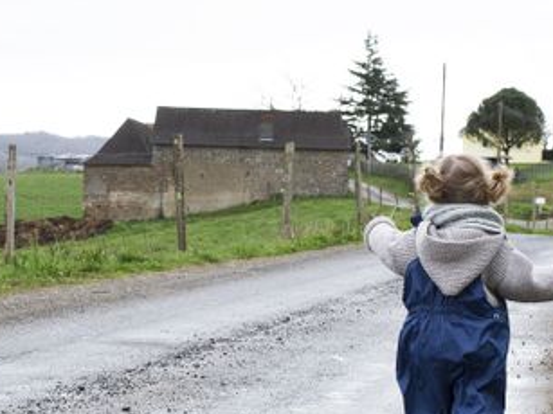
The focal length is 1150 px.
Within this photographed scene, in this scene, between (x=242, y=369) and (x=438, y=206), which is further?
(x=242, y=369)

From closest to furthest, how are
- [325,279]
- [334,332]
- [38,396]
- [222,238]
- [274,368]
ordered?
[38,396] → [274,368] → [334,332] → [325,279] → [222,238]

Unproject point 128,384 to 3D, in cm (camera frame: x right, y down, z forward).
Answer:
(-104, 125, 806)

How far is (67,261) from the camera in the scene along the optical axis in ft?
56.2

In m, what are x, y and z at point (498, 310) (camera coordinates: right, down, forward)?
(1.02, 0.48, 5.31)

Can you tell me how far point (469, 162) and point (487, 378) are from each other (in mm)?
994

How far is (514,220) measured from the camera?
62.6 metres

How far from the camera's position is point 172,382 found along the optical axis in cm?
821

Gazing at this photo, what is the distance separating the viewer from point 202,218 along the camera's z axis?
2941 inches

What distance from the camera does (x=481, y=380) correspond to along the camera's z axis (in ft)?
17.0

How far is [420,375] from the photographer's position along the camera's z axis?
17.4ft

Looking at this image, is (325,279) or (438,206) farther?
(325,279)

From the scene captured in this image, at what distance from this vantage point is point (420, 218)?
5520mm

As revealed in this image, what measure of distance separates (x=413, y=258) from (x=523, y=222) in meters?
57.6

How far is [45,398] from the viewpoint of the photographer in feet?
24.5

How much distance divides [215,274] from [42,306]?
202 inches

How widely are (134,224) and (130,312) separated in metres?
61.8

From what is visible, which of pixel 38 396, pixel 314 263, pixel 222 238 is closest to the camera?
pixel 38 396

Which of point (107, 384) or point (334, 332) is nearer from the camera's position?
point (107, 384)

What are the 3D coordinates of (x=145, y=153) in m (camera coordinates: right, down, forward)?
(-8.86, -3.57, 78.08)

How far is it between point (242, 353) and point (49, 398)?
97.8 inches

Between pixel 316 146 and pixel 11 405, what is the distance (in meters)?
72.7

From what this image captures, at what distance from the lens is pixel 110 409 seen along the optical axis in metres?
7.17
